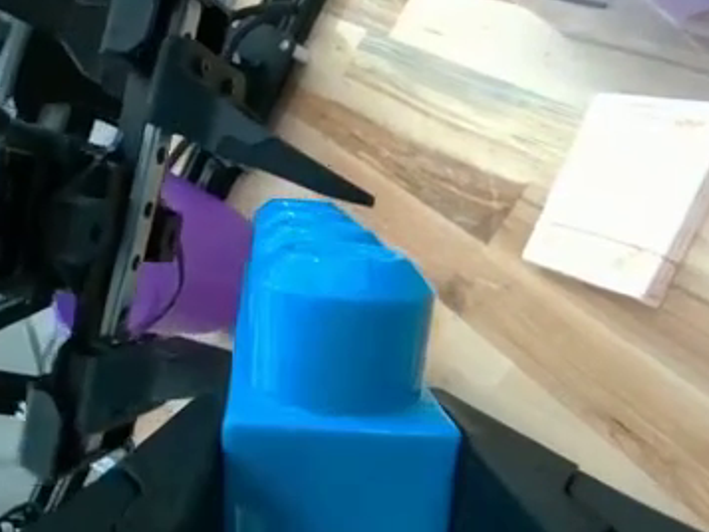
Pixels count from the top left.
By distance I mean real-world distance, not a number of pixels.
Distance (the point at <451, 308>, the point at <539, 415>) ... 85 mm.
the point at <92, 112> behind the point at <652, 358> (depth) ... 603 mm.
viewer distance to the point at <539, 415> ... 347 mm.
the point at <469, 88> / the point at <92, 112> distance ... 675 mm.
